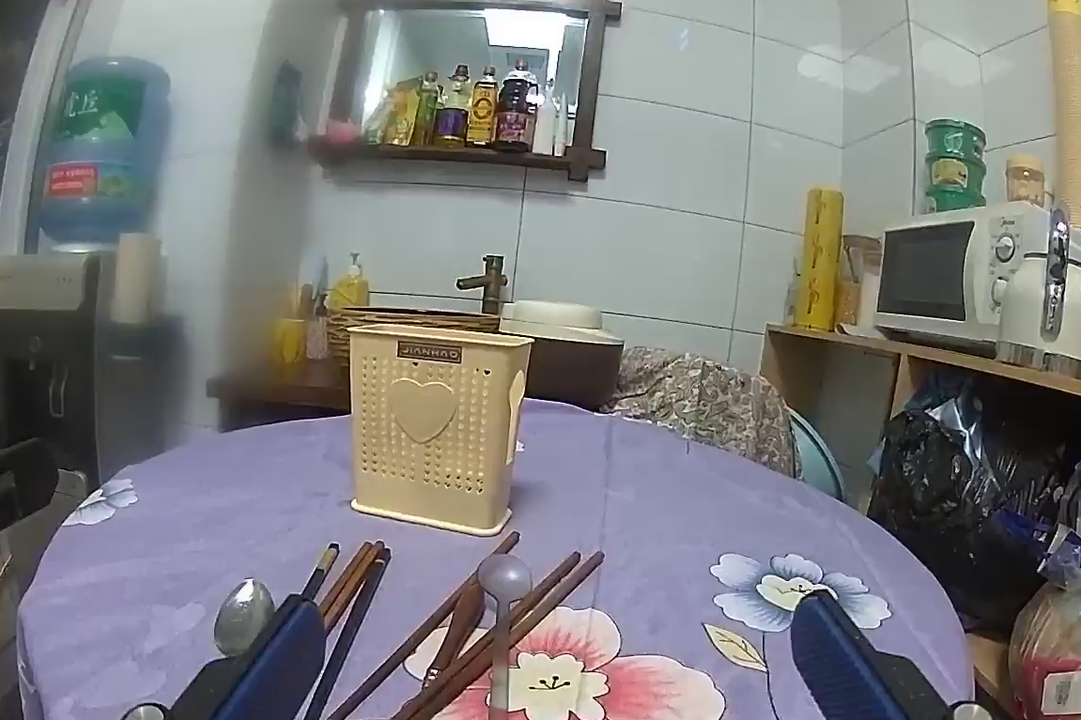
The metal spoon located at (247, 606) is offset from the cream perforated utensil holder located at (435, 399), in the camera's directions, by 7.5 cm left, 12.0 cm down and 16.4 cm back.
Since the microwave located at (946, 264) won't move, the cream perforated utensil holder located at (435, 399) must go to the right in the image to meet it.
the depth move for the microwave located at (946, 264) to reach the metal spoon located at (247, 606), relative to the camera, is closer
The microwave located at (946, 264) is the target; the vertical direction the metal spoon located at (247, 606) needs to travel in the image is up.
